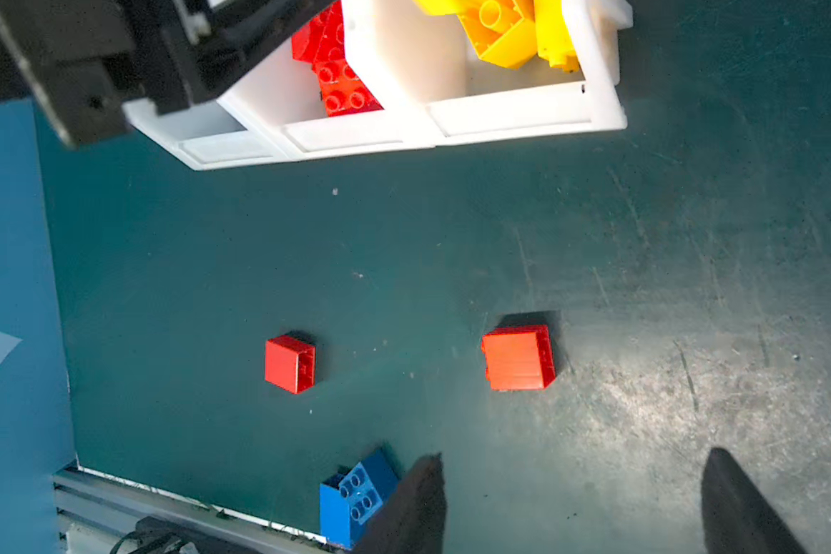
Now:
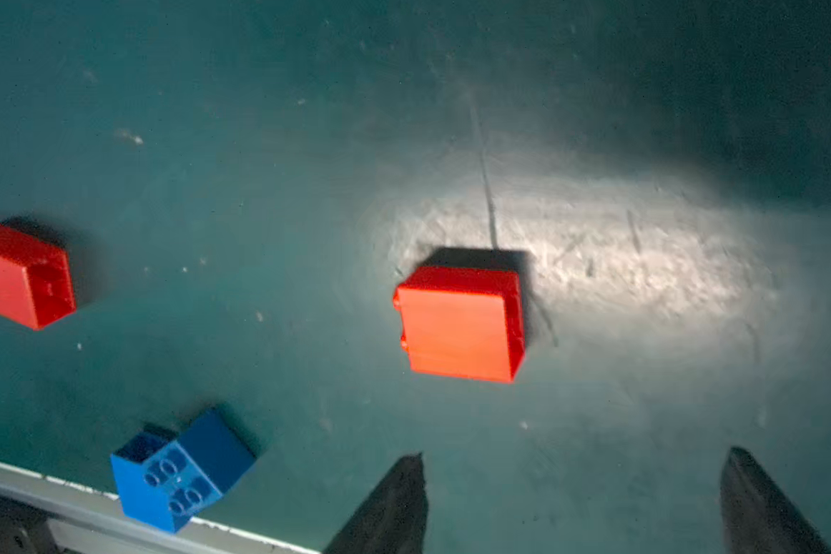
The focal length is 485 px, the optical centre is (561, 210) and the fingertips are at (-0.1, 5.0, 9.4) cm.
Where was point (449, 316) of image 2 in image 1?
[509, 349]
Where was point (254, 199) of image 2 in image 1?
[413, 302]
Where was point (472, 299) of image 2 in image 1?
[521, 337]
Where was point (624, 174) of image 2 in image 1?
[594, 261]
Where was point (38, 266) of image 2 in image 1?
[303, 354]
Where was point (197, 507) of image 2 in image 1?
[368, 514]
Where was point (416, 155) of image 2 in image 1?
[493, 265]
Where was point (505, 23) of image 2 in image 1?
[529, 193]
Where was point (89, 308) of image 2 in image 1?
[321, 384]
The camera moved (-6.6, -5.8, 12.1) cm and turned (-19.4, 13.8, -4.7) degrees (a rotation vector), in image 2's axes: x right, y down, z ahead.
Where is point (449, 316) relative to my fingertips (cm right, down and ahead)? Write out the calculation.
Match in image 1: (509, 349)
Lens distortion: small
Corrected for the turn = (509, 349) rotated by (19.4, -13.8, 4.7) degrees = (384, 174)
Disparity in y = 174 − 316 = -142 px
Pixels from centre = 174 − 210 = -36 px
Depth = (focal length × move down − pixels from centre × move ahead) / disparity = (485 × (-5.8) − (-36) × 12.1) / (-142) = (-2813 − (-435.6)) / (-142) = -2377.4 / (-142) = 16.7 cm
Right of the camera ≈ -3.8 cm
Down from the camera ≈ 3.4 cm
Offset = (right, down, depth) − fingertips = (-3.8, 3.4, 16.7) − (-0.1, 5.0, 9.4) = (-3.7, -1.6, 7.3) cm
Between the fingers? no
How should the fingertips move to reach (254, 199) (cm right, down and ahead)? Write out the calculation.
Match in image 1: (413, 302)
Lens distortion: small, but non-square pixels can throw off triangulation
Depth ≈ 18.2 cm
Right of the camera = (x − centre x) × depth / focal length = (254 − 561) × 18.2 / 485 = -11.5 cm
Down from the camera = (y − centre y) × depth / focal length = (199 − 210) × 18.2 / 485 = -0.4 cm
Offset = (right, down, depth) − fingertips = (-11.5, -0.4, 18.2) − (-0.1, 5.0, 9.4) = (-11.4, -5.4, 8.8) cm
Between the fingers? no
